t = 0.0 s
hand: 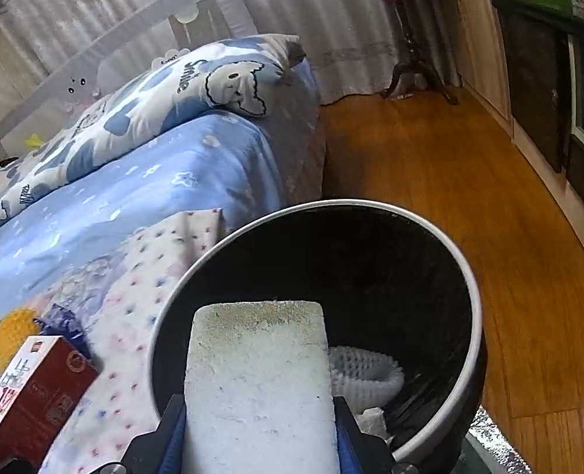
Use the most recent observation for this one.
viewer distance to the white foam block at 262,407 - 9.4 centimeters.
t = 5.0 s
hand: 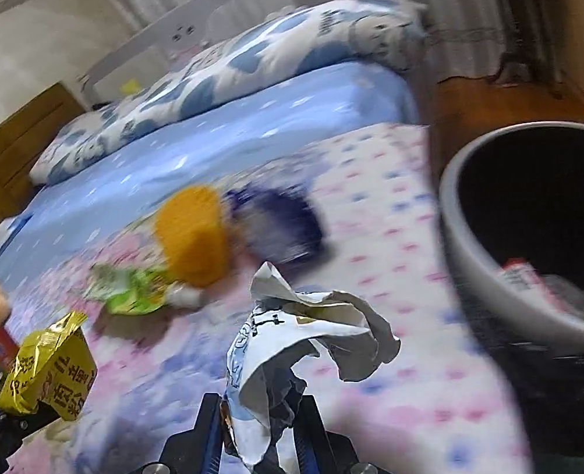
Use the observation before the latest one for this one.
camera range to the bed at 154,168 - 67.4 centimeters.
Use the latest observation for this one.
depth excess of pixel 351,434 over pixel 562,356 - 3.2 centimeters.
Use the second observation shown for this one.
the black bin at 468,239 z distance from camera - 16.6 centimeters.
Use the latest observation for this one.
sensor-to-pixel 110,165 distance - 117.4 centimeters.
